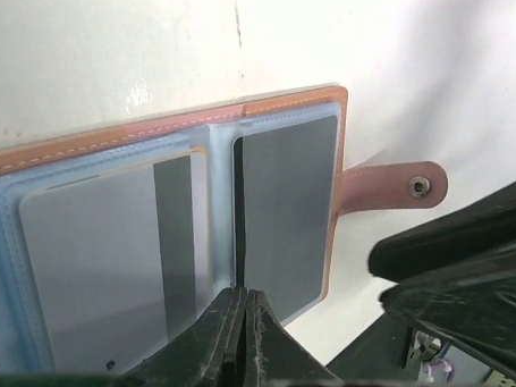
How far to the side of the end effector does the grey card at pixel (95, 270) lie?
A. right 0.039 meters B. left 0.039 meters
B
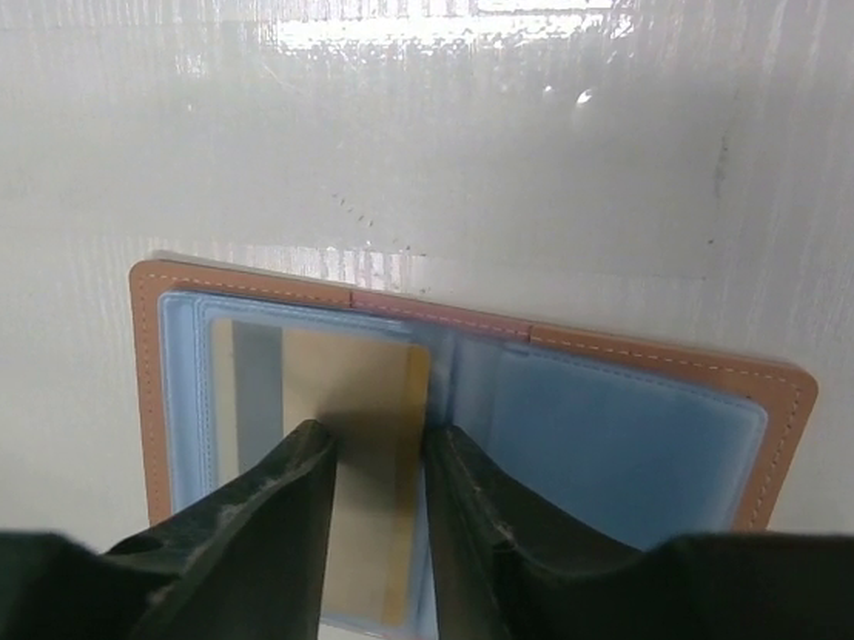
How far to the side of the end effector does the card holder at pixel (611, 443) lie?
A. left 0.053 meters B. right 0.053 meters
B
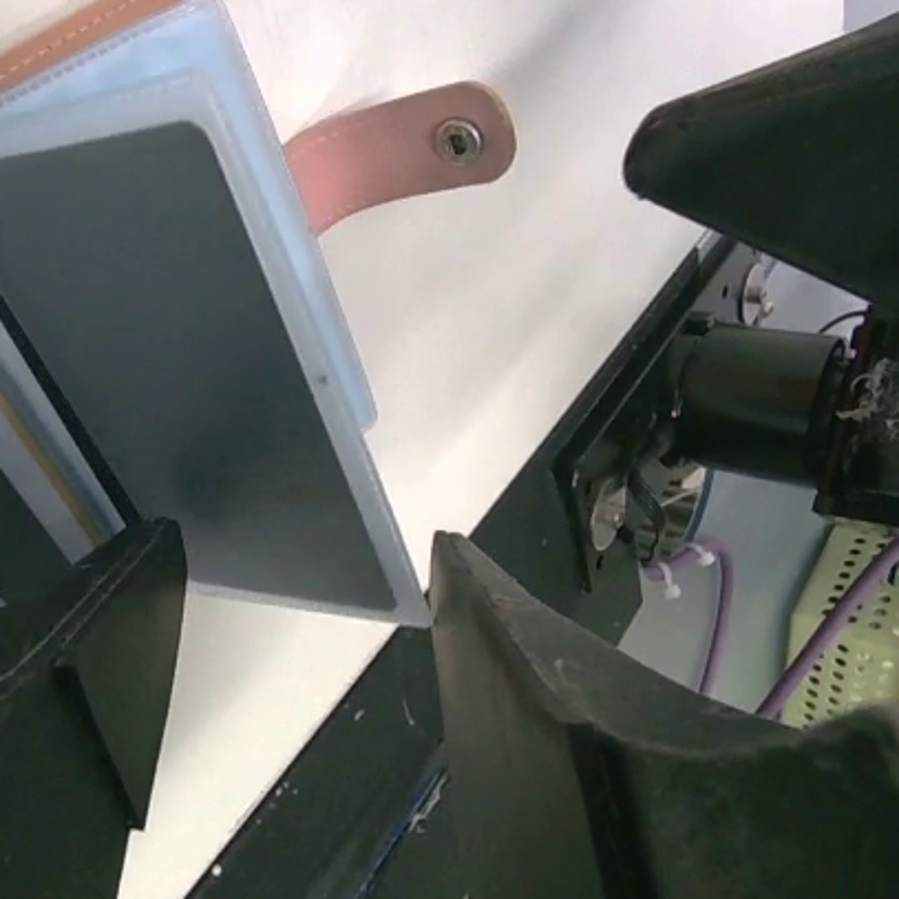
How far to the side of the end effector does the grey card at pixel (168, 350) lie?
left 0.019 meters
